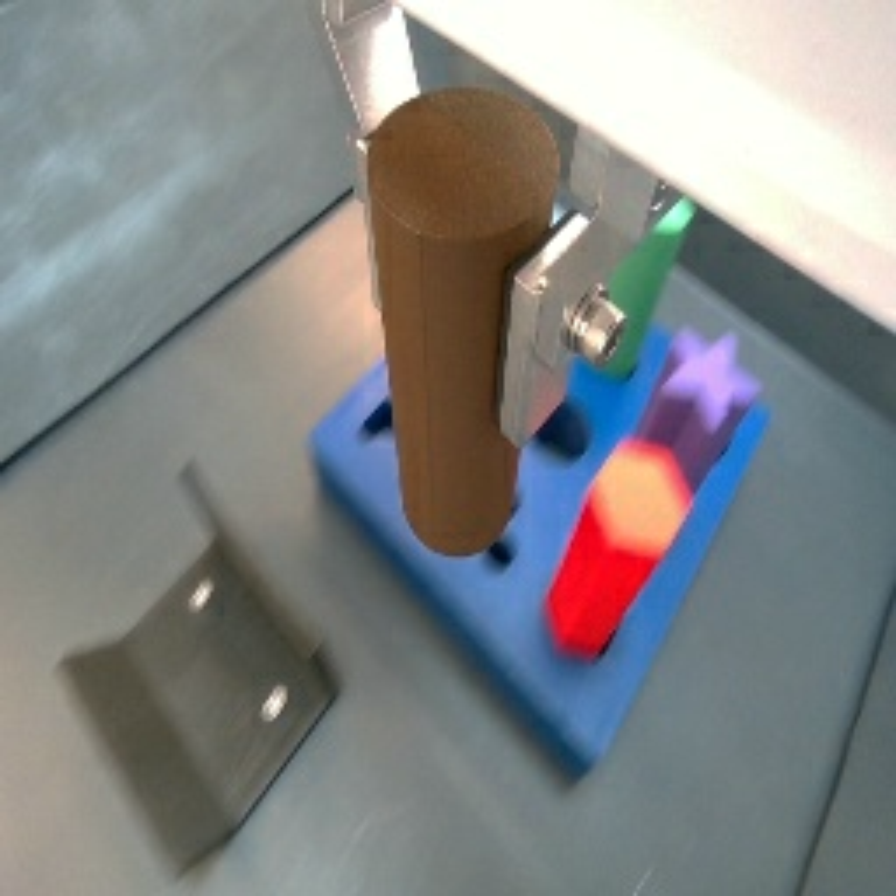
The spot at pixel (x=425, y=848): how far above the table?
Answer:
~0 inches
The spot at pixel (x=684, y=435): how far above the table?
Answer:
~5 inches
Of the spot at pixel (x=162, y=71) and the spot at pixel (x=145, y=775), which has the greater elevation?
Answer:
The spot at pixel (x=162, y=71)
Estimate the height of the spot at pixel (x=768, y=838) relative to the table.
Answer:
~0 inches
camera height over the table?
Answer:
~14 inches
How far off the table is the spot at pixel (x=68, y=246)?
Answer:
~2 inches
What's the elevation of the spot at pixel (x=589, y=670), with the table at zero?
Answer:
~2 inches
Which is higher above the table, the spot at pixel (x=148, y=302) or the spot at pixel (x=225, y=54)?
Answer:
The spot at pixel (x=225, y=54)
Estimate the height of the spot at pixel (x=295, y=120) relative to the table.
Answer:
~2 inches
